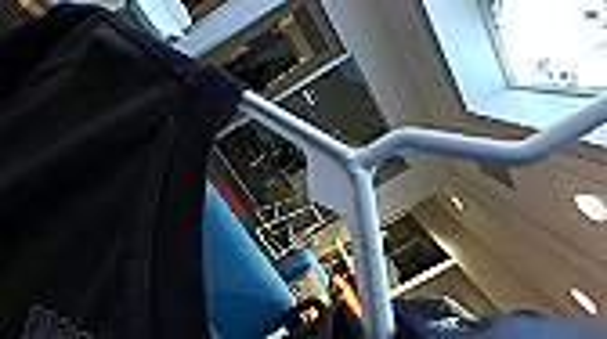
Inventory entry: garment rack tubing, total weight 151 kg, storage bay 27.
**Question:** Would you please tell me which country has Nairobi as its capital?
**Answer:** Kenya

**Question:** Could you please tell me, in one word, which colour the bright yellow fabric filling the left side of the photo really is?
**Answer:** Black

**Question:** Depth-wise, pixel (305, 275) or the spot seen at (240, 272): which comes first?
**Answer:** Out of pixel (305, 275) and the spot seen at (240, 272), closest to the camera is the spot seen at (240, 272).

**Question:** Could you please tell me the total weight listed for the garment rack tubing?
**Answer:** 151 kg

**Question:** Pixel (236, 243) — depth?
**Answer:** Pixel (236, 243) lies at roughly 137 cm from the camera.

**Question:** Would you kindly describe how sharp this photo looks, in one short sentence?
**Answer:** The photo is low in resolution and rather blurry, so fine details are hard to make out.

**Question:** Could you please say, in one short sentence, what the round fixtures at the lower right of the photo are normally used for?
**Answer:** They are lights, normally used to illuminate a room.

